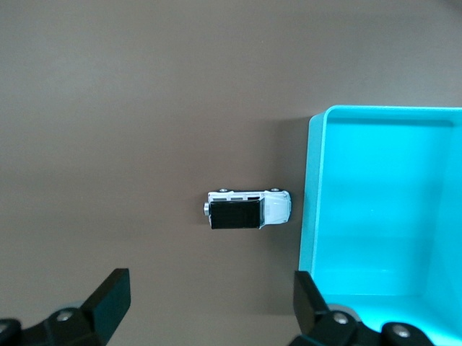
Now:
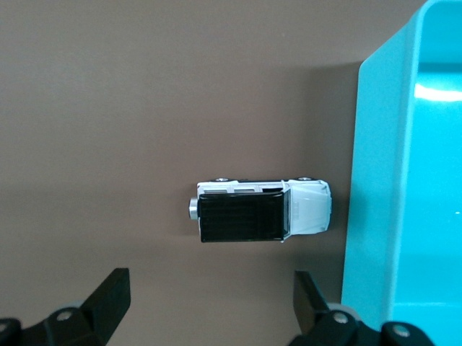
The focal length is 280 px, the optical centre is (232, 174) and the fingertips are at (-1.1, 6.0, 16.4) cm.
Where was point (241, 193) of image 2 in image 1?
[235, 201]
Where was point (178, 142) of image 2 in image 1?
[195, 166]
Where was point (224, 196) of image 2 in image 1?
[225, 202]
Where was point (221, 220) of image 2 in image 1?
[223, 216]
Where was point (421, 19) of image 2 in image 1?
[326, 115]
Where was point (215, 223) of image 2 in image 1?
[220, 218]
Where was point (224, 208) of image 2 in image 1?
[225, 210]
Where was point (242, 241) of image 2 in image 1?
[235, 228]
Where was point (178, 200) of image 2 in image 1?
[195, 202]
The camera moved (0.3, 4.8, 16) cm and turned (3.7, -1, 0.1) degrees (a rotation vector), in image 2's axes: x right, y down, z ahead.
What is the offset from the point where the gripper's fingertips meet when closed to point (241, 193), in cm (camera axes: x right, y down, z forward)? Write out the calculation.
In image 1: (235, 201)
Lens distortion: small
Corrected for the turn = (235, 201) rotated by (-3.7, 1, -0.1) degrees = (240, 219)
Shift in y = 219 - 193 = 26 px
Pixels from centre = 219 - 174 = 45 px
Depth = (focal length · move down - pixels from centre · move ahead) / shift = (280 · 4.8 - 45 · 16) / 26 = (1344 - 720) / 26 = 624 / 26 = 24.0 cm
Right of the camera = (x - centre x) · depth / focal length = (241 - 232) · 24.0 / 280 = 0.8 cm
Down from the camera = (y - centre y) · depth / focal length = (193 - 174) · 24.0 / 280 = 1.6 cm
Offset = (right, down, depth) - fingertips = (0.8, 1.6, 24.0) - (-1.1, 6.0, 16.4) = (1.9, -4.4, 7.6) cm
Between the fingers? no
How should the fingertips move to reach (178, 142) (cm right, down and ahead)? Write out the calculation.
In image 1: (195, 166)
Lens distortion: small
Corrected for the turn = (195, 166) rotated by (-3.7, 1, -0.1) degrees = (200, 184)
Shift in y = 184 - 142 = 42 px
Pixels from centre = 184 - 174 = 10 px
Depth = (focal length · move down - pixels from centre · move ahead) / shift = (280 · 4.8 - 10 · 16) / 42 = (1344 - 160) / 42 = 1184 / 42 = 28.2 cm
Right of the camera = (x - centre x) · depth / focal length = (178 - 232) · 28.2 / 280 = -5.4 cm
Down from the camera = (y - centre y) · depth / focal length = (142 - 174) · 28.2 / 280 = -3.2 cm
Offset = (right, down, depth) - fingertips = (-5.4, -3.2, 28.2) - (-1.1, 6.0, 16.4) = (-4.3, -9.2, 11.8) cm
Between the fingers? no
